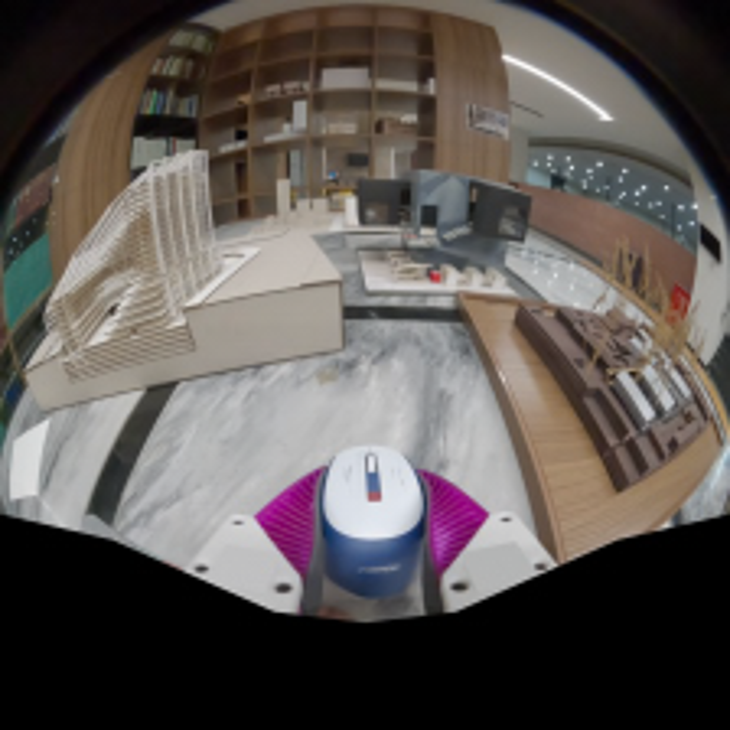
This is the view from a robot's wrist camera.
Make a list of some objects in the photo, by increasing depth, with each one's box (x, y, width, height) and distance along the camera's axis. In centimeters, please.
black display panel: [469, 182, 62, 59], 38.0 cm
black display panel: [358, 179, 53, 46], 48.5 cm
white architectural model: [388, 251, 42, 29], 49.5 cm

